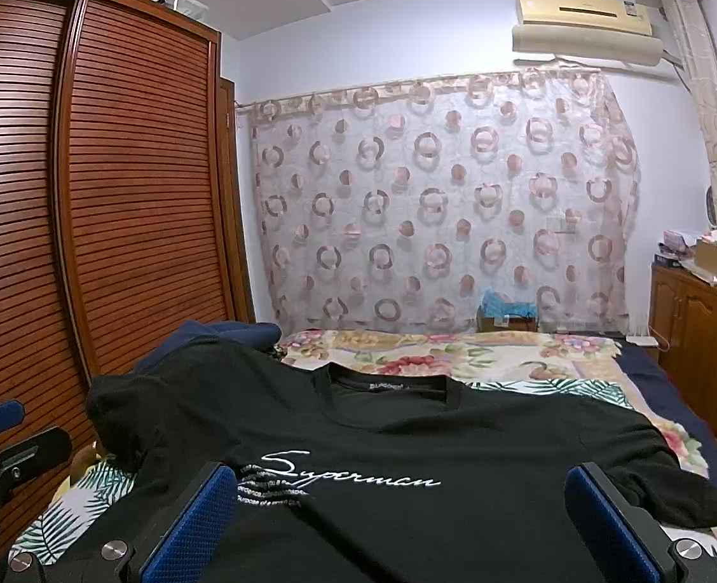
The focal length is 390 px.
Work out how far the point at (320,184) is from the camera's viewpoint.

around 7.8 feet

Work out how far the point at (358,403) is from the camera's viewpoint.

around 1.6 feet

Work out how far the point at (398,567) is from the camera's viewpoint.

around 0.7 feet

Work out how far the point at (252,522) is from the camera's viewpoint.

around 1.0 feet

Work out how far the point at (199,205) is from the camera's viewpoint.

around 4.5 feet

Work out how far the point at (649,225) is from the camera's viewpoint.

around 5.9 feet

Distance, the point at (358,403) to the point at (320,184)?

around 6.7 feet

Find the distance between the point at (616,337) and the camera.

around 6.1 feet

